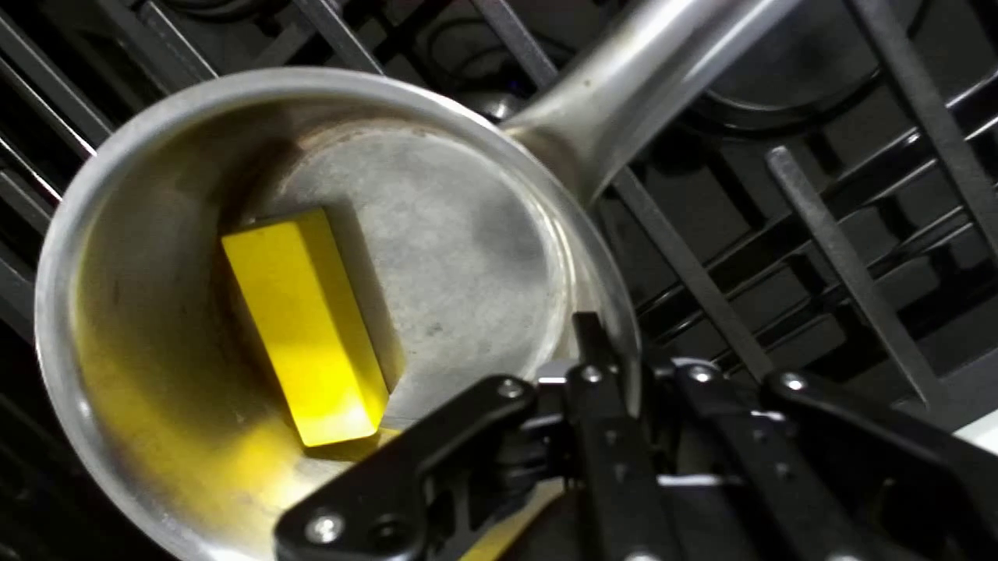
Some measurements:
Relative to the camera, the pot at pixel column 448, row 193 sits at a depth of 21 centimetres.
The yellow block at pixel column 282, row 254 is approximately 4 centimetres in width.
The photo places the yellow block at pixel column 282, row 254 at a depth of 20 centimetres.
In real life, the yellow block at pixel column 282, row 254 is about 8 centimetres long.
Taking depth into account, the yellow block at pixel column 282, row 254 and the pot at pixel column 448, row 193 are 6 centimetres apart.
